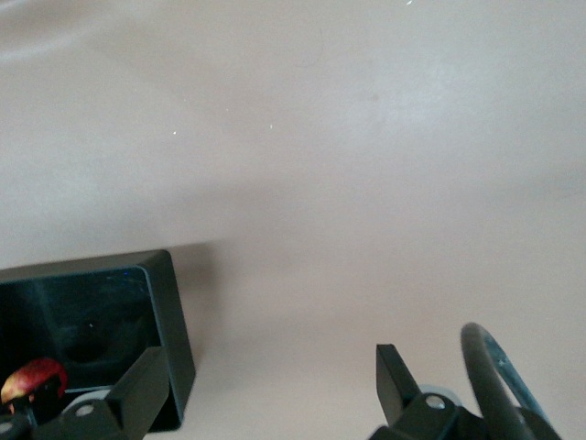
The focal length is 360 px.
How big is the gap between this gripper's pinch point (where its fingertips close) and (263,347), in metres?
0.428

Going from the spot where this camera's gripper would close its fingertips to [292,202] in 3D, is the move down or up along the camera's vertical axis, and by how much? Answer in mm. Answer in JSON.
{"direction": "up", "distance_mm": 88}

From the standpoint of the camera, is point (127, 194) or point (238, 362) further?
point (238, 362)

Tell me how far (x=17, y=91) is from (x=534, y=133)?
0.720m

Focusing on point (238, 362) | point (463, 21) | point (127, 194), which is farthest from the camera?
point (238, 362)

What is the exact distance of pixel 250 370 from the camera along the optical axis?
574 mm

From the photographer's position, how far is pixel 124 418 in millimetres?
113

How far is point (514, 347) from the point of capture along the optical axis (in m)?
0.549

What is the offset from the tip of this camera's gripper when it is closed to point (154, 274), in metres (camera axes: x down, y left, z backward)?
(0.007, 0.166, -0.279)

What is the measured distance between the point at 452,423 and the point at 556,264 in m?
0.545

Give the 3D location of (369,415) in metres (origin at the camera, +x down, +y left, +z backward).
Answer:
(0.322, -0.123, -0.584)

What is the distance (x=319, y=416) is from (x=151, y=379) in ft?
1.758

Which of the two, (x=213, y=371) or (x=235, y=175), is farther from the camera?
(x=213, y=371)

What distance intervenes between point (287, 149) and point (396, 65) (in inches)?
7.25

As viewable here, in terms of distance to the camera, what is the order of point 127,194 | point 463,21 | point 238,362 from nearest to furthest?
point 463,21, point 127,194, point 238,362

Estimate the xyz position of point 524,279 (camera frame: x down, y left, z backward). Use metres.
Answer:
(0.086, -0.342, -0.525)

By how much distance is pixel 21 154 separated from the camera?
20.13 inches

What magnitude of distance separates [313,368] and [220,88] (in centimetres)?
44.7

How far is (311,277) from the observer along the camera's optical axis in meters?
0.537

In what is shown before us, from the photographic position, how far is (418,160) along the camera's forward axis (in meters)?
0.495

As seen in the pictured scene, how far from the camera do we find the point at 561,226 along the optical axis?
1.663 feet

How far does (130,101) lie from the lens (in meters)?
0.491

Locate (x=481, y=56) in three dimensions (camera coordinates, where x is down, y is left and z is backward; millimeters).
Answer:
(-218, -245, -463)

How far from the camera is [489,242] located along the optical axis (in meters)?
0.515

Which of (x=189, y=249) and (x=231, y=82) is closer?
(x=231, y=82)

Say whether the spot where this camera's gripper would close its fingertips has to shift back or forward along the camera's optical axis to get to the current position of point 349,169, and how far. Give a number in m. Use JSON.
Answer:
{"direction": "forward", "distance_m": 0.337}

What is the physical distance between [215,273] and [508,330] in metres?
0.460
